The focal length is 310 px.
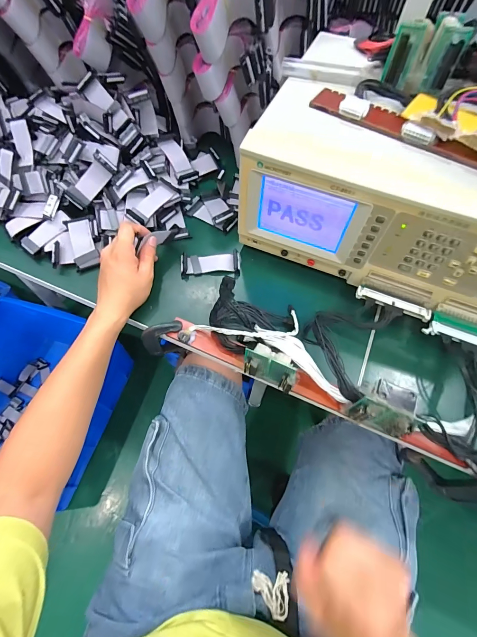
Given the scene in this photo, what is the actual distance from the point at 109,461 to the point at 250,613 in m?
0.86

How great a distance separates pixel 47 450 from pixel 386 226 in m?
0.48

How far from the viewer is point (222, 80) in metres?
0.47

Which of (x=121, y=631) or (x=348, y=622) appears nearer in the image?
(x=348, y=622)

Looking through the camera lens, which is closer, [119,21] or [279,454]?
[119,21]

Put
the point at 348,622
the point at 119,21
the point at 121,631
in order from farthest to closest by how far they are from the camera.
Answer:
the point at 119,21 → the point at 121,631 → the point at 348,622

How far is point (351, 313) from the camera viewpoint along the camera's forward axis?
1.416ft

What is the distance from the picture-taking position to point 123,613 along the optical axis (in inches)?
14.28

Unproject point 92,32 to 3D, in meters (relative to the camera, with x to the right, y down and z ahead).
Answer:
(-0.244, -0.478, 0.515)

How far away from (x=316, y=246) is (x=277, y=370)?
7.84 inches

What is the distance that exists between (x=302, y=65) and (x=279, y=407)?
3.206 ft

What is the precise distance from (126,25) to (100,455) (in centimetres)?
115.9

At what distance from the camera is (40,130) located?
532 mm

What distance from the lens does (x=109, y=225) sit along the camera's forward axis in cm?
51.6

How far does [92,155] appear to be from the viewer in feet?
1.64

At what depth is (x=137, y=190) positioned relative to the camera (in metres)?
0.53

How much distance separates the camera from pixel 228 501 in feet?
1.48

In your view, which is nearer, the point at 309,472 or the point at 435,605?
the point at 309,472

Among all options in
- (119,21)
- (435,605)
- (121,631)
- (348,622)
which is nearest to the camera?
(348,622)

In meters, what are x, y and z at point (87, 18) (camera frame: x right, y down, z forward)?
(-0.249, -0.493, 0.507)

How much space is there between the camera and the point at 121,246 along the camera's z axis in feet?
1.35

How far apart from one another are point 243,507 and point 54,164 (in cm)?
65.3

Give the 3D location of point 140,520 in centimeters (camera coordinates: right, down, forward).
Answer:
(-13.3, 27.4, 41.7)
